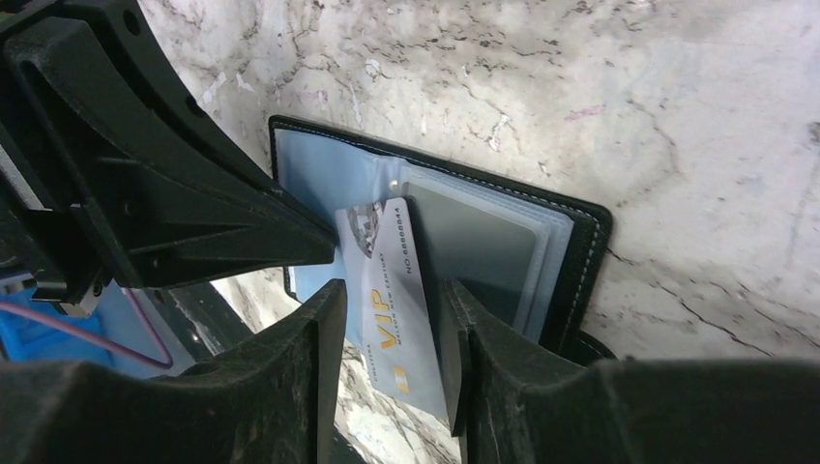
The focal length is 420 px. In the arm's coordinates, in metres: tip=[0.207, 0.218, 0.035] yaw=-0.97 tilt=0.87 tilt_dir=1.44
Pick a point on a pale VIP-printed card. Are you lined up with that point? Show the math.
Pale VIP-printed card: at (374, 229)
Spot straight below the gripper: (417, 275)
Gap right in the image ≈ -0.021 m
Gap up in the image ≈ 0.014 m
Image right, in the arm's axes = (cos(yaw), sin(yaw)) = (cos(-0.97), sin(-0.97)) = (0.565, -0.825)
Image up, in the arm's axes = (-sin(yaw), cos(yaw)) = (0.825, 0.565)
Move = gap right × image right + gap up × image up = -0.021 × (0.565, -0.825) + 0.014 × (0.825, 0.565) = (0.000, 0.025) m
Target = tip + move = (0.207, 0.218) + (0.000, 0.025) = (0.207, 0.243) m
Length of the move = √(0.000² + 0.025²) = 0.025 m
Lined up (within 0.02 m)? 0.025 ≥ 0.02, so no
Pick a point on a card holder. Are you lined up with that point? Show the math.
Card holder: at (342, 169)
Spot straight below the gripper: (417, 275)
Gap right in the image ≈ -0.045 m
Gap up in the image ≈ 0.035 m
Image right, in the arm's axes = (cos(yaw), sin(yaw)) = (cos(-0.97), sin(-0.97)) = (0.565, -0.825)
Image up, in the arm's axes = (-sin(yaw), cos(yaw)) = (0.825, 0.565)
Move = gap right × image right + gap up × image up = -0.045 × (0.565, -0.825) + 0.035 × (0.825, 0.565) = (0.003, 0.057) m
Target = tip + move = (0.207, 0.218) + (0.003, 0.057) = (0.210, 0.275) m
Length of the move = √(0.003² + 0.057²) = 0.057 m
Lined up (within 0.02 m)? 0.057 ≥ 0.02, so no
